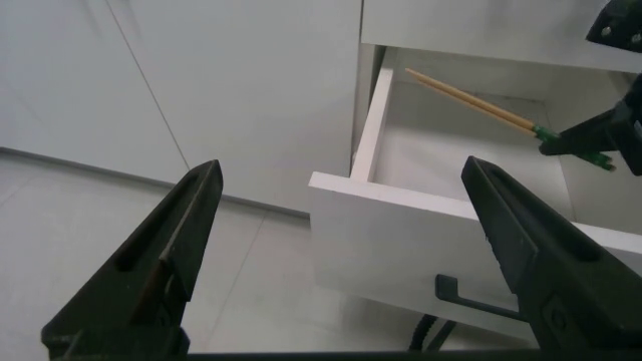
In this image, is the surface at (85, 135) over 0.46 meters away from the camera?
yes
In this image, is the white drawer @ (373, 110) over 0.2 meters away from the camera?
yes
In this image, is the surface at (100, 249) over 0.4 meters away from the camera?
yes
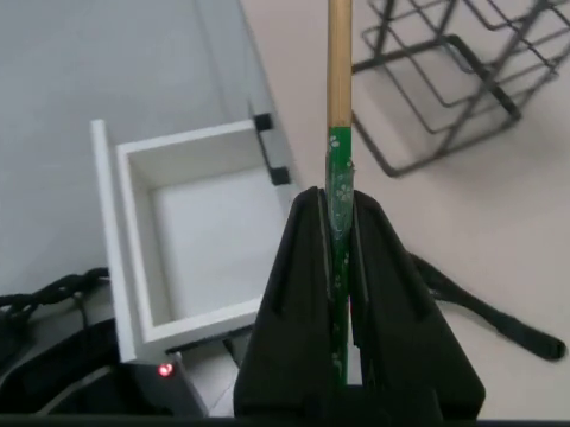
In this image, is the surface at (200, 402) over 1 meter away from the camera?
no
In this image, is the surface at (303, 303) over 0.12 meters away from the camera?
no
In this image, is the chopstick @ (339, 71) over 0.052 meters away from the camera?
yes
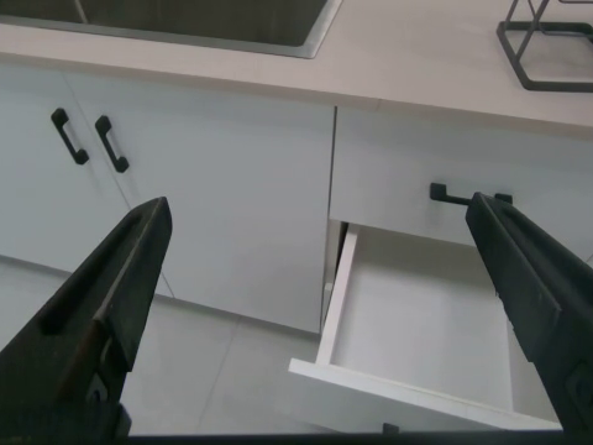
In this image, is the open white drawer @ (423, 340) over 1 meter away from the camera?
no
In this image, is the surface at (143, 148) over 0.3 meters away from the camera?
yes
In this image, is the surface at (242, 335) over 0.51 meters away from the camera?
yes
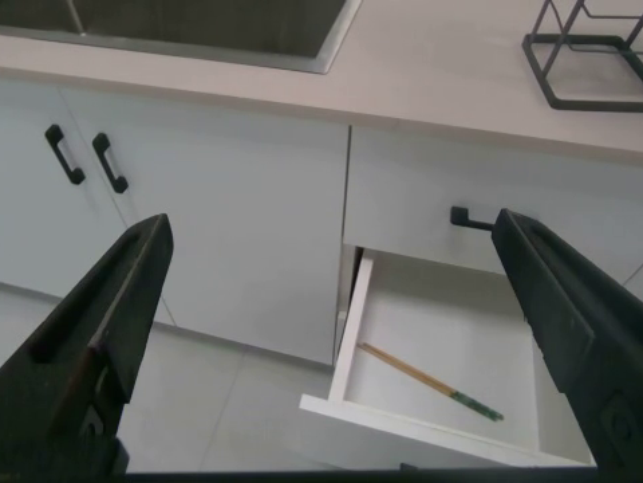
In this image, is the single thin wooden chopstick @ (432, 384) over 0.5 meters away from the camera?
yes
In this image, is the surface at (434, 254) over 1 meter away from the camera?
no
In this image, is the surface at (30, 67) over 0.78 meters away from the camera?
no
